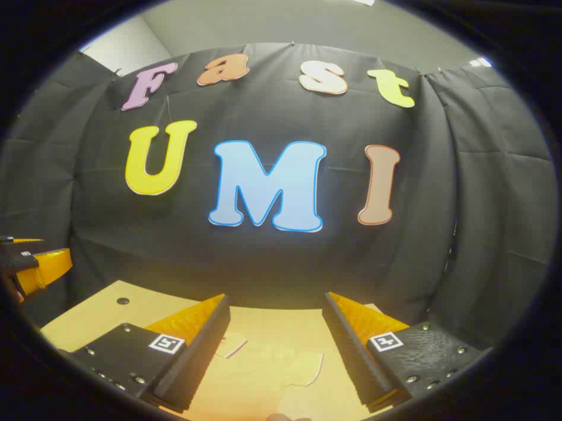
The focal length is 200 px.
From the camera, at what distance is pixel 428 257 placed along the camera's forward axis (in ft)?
2.16

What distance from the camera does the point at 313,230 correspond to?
2.017 feet

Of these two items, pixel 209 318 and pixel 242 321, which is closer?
pixel 209 318

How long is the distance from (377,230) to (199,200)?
65.8cm

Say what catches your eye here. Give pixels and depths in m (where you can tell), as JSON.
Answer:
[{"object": "table", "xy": [92, 323]}, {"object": "black cloth wall", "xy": [264, 264], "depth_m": 0.626}, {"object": "shirt", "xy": [257, 367]}]

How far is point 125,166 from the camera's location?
0.57m

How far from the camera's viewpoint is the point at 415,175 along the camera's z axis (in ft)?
2.19

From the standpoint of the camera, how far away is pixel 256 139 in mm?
634

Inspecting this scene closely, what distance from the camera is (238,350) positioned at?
38.7 centimetres

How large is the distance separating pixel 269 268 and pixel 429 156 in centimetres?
91.7

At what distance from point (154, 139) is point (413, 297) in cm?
140.1

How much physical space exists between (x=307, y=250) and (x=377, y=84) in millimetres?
1015

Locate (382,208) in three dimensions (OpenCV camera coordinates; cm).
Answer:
(38.4, -1.1, 65.0)

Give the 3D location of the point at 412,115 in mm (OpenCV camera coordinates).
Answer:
(685, -563, 699)

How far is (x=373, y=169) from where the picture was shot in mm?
650

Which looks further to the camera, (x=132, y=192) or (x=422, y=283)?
(x=422, y=283)

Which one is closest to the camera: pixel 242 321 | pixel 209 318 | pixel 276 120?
pixel 209 318

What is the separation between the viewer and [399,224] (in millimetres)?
663
